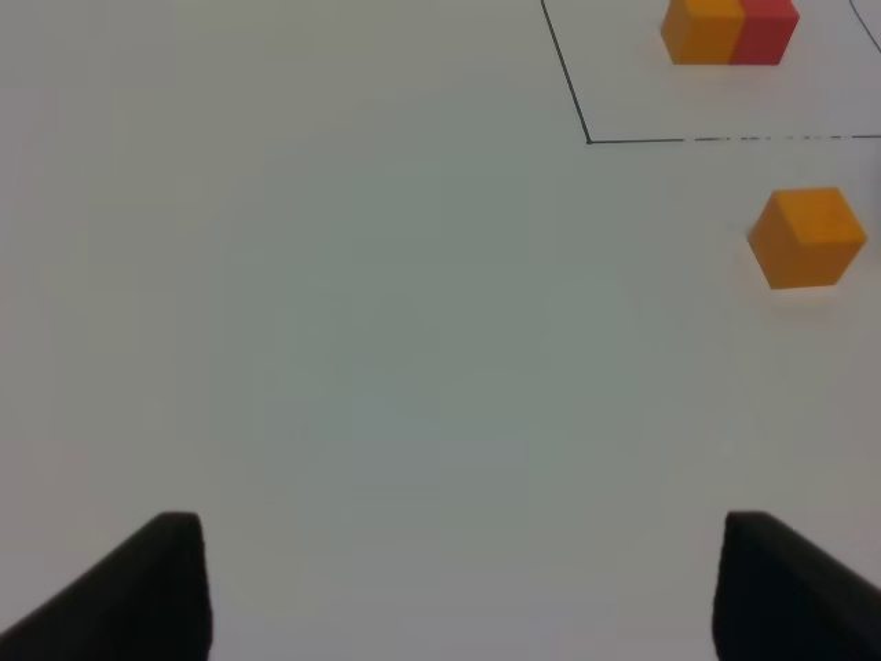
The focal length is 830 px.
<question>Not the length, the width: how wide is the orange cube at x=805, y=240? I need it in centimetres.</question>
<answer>5.1 centimetres</answer>
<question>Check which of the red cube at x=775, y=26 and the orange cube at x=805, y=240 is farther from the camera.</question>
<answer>the red cube</answer>
